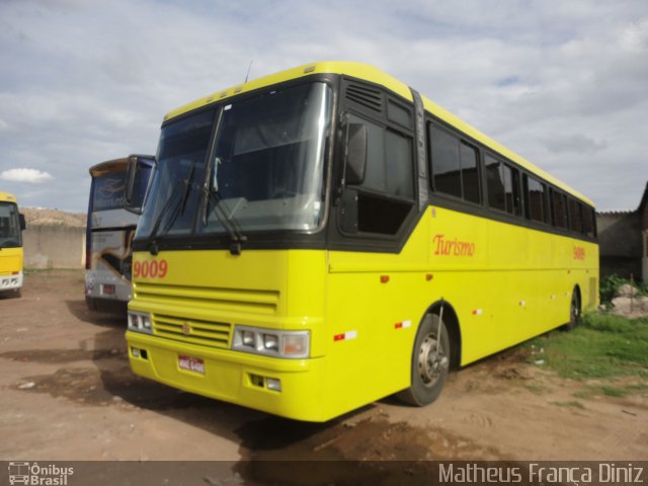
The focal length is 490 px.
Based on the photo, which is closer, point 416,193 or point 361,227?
point 361,227

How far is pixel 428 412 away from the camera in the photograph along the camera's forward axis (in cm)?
496

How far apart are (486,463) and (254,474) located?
1.81 m

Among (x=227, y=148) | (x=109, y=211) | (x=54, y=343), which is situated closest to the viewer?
(x=227, y=148)

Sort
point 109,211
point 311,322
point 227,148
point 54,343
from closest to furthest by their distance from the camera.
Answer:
point 311,322
point 227,148
point 54,343
point 109,211

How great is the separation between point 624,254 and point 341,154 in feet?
71.8

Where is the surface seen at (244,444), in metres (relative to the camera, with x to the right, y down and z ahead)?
(-0.68, 1.72, 4.17)

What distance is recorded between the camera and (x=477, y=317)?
6.09m

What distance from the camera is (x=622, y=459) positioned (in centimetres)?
403

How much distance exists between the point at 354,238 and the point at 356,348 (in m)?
0.89

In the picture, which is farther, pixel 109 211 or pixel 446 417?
pixel 109 211

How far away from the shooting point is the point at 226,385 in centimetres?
391

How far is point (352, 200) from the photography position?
155 inches

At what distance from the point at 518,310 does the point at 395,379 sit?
12.5 feet

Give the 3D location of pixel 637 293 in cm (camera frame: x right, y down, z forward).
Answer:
(1064, 170, 1658)

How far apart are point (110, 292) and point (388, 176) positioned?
286 inches

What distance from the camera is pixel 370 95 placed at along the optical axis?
14.1 feet

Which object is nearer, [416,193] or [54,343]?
[416,193]

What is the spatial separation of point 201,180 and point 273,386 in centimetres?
186

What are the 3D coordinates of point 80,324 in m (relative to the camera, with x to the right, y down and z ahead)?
(-5.23, 1.75, 10.48)

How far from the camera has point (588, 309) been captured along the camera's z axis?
1209cm

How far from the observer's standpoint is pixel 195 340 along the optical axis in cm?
413

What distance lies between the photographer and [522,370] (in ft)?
23.2
